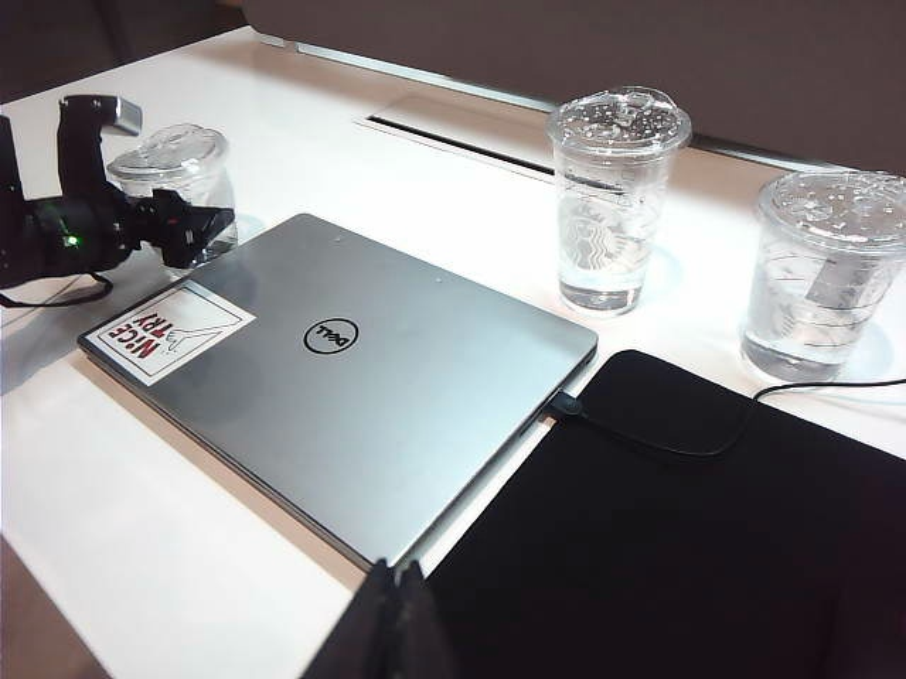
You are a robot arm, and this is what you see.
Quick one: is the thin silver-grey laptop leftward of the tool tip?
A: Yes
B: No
A
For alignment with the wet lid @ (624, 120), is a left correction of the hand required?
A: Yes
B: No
B
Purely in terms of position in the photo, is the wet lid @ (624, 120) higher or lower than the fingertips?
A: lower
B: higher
B
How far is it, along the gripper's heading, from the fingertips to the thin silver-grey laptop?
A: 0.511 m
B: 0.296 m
B
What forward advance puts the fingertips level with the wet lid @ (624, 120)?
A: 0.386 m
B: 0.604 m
A
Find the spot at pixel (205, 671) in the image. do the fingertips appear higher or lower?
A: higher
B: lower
A
